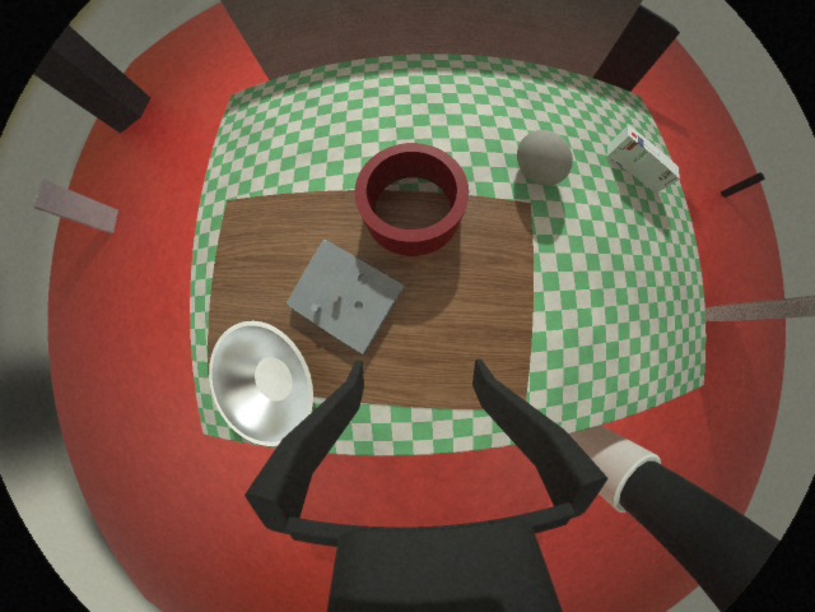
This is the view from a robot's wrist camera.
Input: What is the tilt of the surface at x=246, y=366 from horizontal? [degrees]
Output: 39 deg.
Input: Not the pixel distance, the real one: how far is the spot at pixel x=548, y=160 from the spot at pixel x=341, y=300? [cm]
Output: 23.4 cm.
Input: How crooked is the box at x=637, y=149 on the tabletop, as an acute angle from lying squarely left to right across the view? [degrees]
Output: 24 deg.
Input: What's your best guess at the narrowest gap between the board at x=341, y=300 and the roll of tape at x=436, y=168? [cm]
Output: 2.2 cm.
